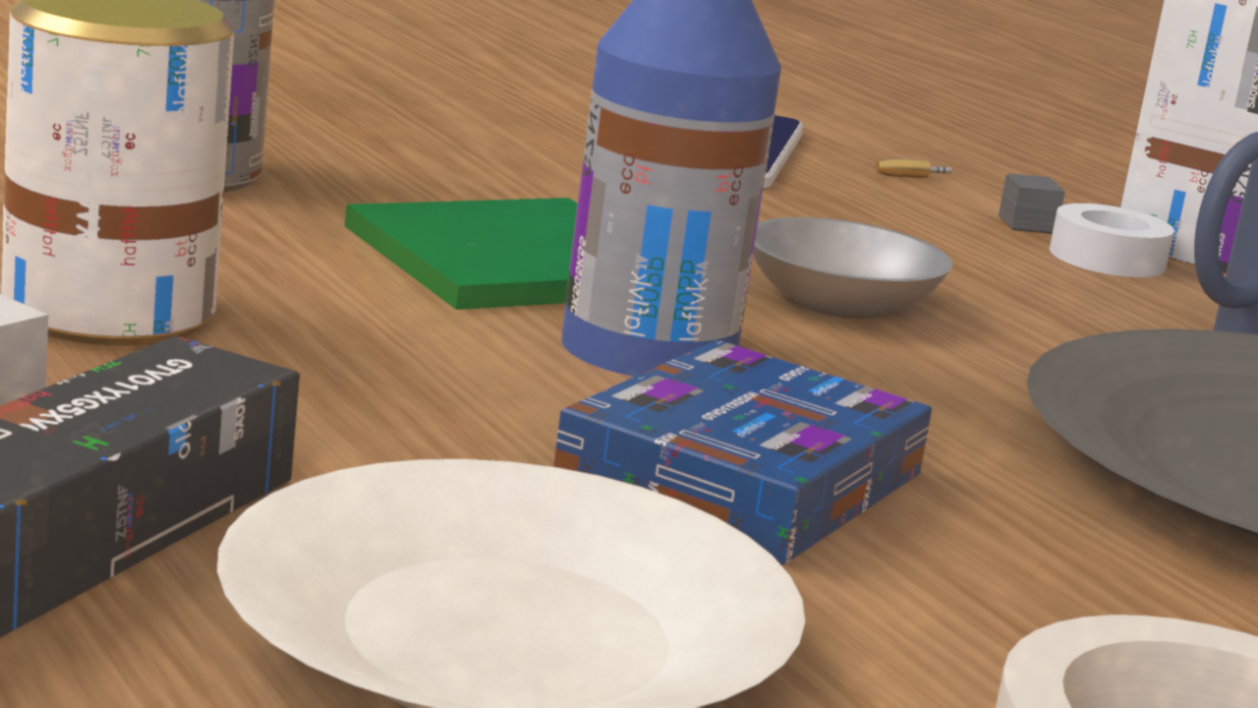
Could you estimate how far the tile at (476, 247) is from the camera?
857 mm
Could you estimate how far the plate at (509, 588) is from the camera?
580 mm
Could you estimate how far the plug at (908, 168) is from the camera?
1101 mm
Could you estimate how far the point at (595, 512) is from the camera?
610 mm
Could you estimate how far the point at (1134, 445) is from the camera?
741 mm
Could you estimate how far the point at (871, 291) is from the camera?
839 mm
